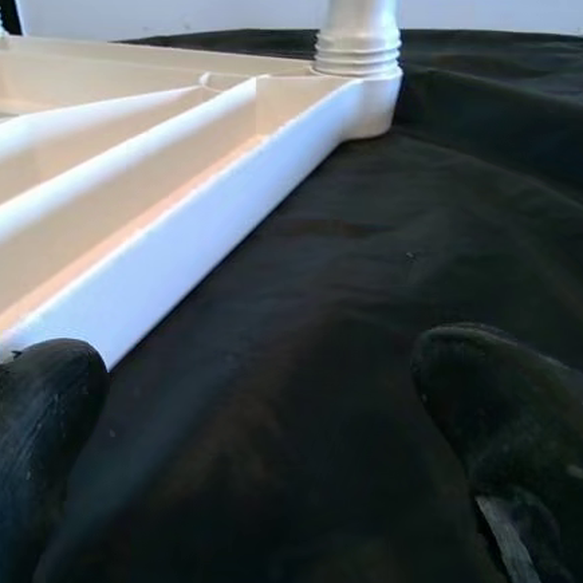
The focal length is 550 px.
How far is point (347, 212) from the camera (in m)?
0.251
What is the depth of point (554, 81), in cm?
35.4
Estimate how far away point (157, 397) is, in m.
0.153
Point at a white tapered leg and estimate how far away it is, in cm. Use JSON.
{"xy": [358, 46], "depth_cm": 27.9}
